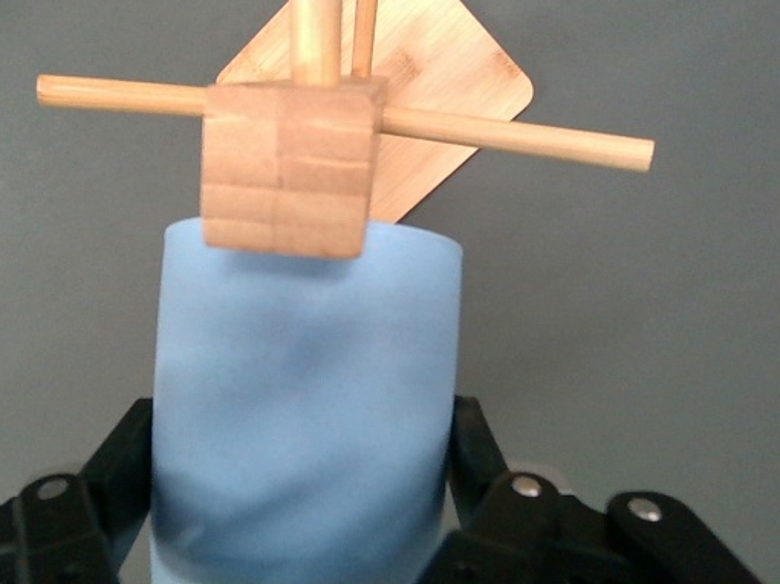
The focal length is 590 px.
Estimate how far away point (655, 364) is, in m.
0.444
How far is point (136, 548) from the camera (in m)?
0.528
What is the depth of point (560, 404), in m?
0.458
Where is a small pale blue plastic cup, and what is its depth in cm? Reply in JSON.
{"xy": [306, 370], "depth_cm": 11.4}
